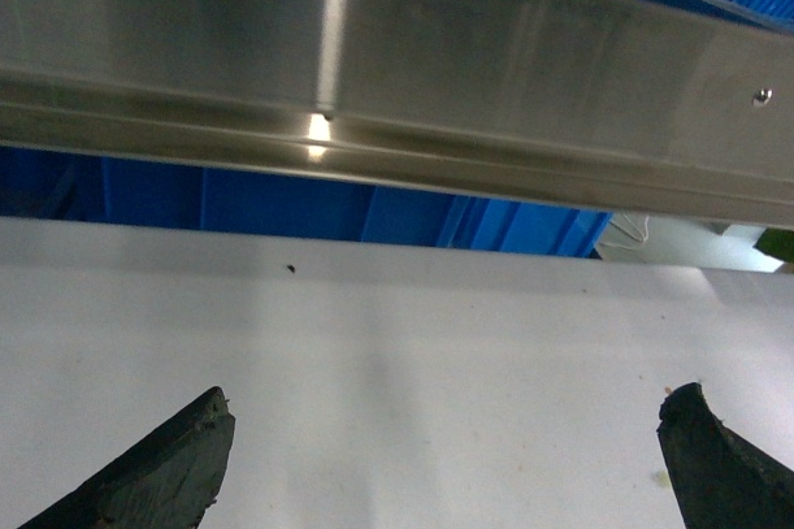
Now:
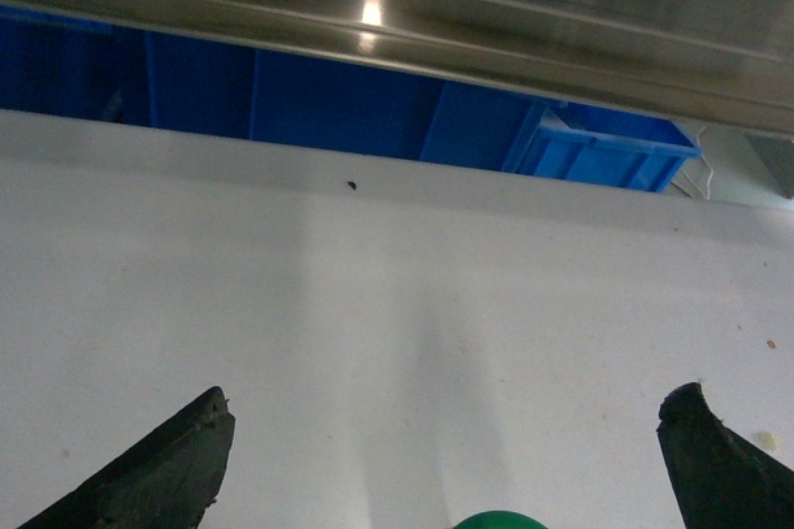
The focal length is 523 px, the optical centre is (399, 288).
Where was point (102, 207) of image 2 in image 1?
[57, 302]
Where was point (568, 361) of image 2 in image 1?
[488, 420]
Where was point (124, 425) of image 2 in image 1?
hidden
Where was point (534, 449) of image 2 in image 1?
[457, 503]
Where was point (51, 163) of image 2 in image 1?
[8, 263]
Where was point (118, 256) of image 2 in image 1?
[73, 348]
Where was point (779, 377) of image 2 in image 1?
hidden
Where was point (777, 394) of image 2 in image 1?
hidden
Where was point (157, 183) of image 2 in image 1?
[110, 277]
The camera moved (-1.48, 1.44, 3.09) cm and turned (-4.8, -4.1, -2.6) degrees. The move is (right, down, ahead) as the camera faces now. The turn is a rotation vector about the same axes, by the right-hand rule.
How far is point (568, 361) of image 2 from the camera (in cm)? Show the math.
Match in image 1: (488, 420)
Lens distortion: small
With the camera's turn undone = (488, 420) rotated by (4.8, 4.1, 2.6) degrees = (520, 380)
Disparity in x = 520 − 568 = -48 px
Pixels from centre = 520 − 399 = 121 px
Depth = (focal length × move right − pixels from centre × move ahead) / disparity = (523 × (-1.48) − 121 × 3.09) / (-48) = (-774.04 − 373.89) / (-48) = -1147.93 / (-48) = 23.9 cm
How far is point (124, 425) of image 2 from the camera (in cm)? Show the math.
Match in image 1: hidden, so can't triangulate
Depth by eye ≈ 17.8 cm
